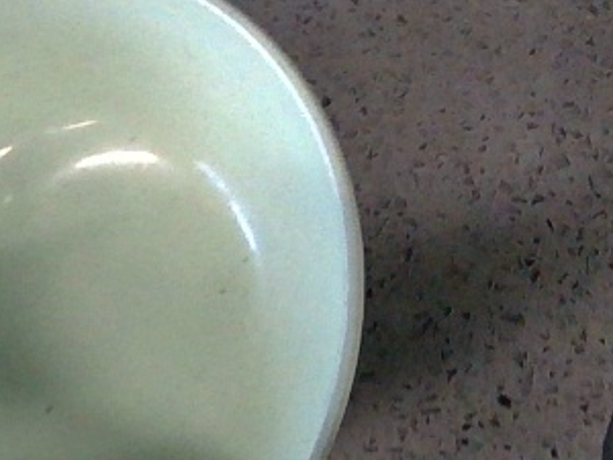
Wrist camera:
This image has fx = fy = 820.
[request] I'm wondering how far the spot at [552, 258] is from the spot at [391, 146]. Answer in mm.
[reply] 39
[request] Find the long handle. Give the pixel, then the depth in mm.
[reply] not visible
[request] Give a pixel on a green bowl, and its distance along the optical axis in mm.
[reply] [41, 311], 184 mm
